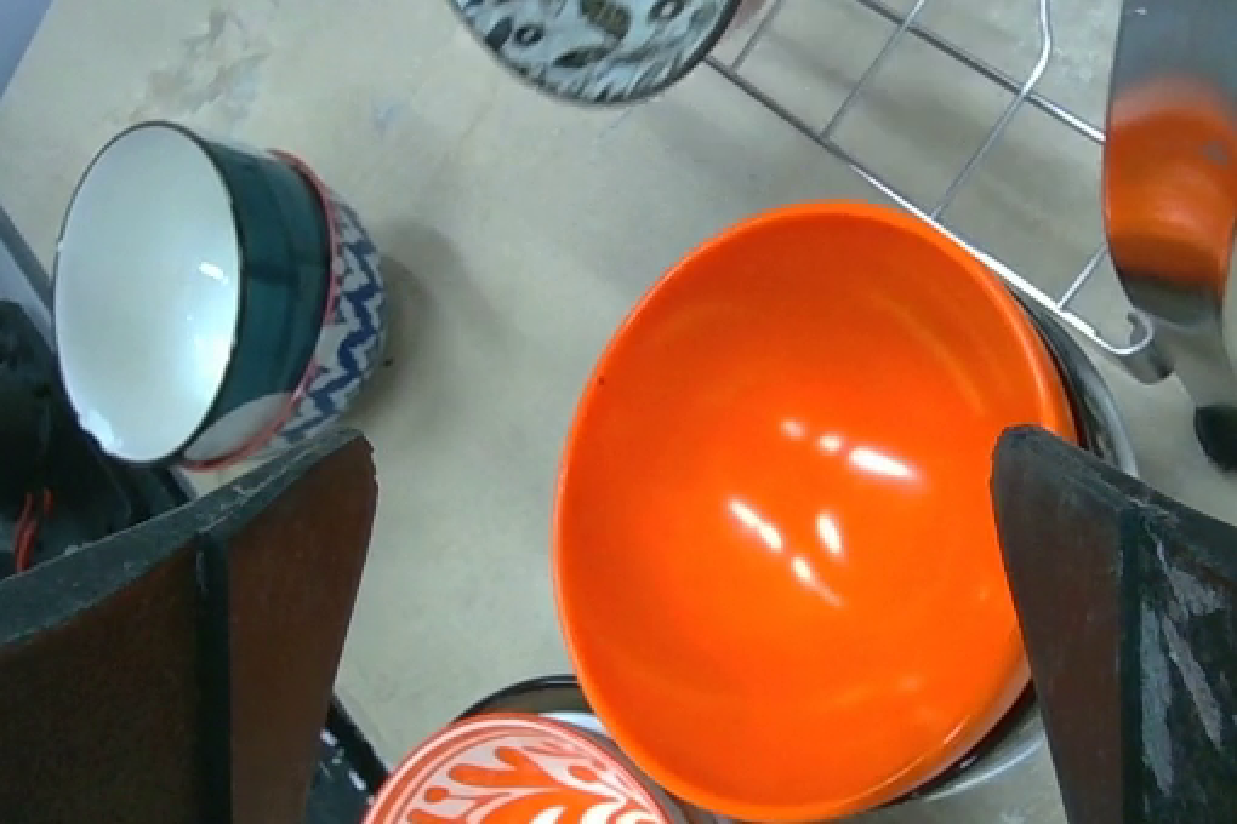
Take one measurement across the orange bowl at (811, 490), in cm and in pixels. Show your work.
Physical span ≈ 10.9 cm
Edges: (697, 803), (938, 231)
Span in pixels = √((938 - 697)² + (803 - 231)²) = 621 px
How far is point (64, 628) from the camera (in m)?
0.078
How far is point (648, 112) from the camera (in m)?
0.363
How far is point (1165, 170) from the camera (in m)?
0.120
